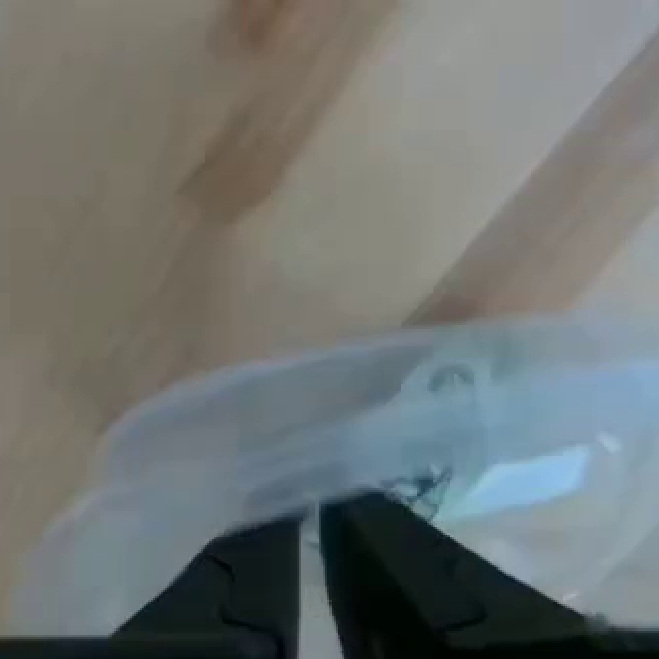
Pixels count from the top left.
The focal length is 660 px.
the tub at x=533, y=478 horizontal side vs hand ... right
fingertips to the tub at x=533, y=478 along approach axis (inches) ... 1.5
